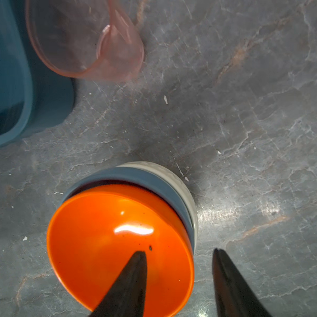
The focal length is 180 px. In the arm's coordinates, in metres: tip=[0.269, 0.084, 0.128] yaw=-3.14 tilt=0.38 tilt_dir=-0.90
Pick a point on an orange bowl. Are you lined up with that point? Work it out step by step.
Orange bowl: at (100, 242)
Going straight down, the gripper lands at: (185, 232)
Offset right in the image ~ -0.084 m
Offset up in the image ~ -0.036 m
Image right, in the arm's axes = (cos(yaw), sin(yaw)) = (cos(-3.14), sin(-3.14)) = (-1.000, -0.002)
Image up, in the arm's axes = (-sin(yaw), cos(yaw)) = (0.002, -1.000)
Move = offset right * image right + offset up * image up = -0.084 * (-1.000, -0.002) + (-0.036) * (0.002, -1.000) = (0.084, 0.036) m
New position = tip + move = (0.269, 0.084) + (0.084, 0.036) = (0.353, 0.120) m
Distance to move = sqrt(0.084**2 + 0.036**2) = 0.091 m
Lined up (within 0.02 m)? 0.091 >= 0.02, so no
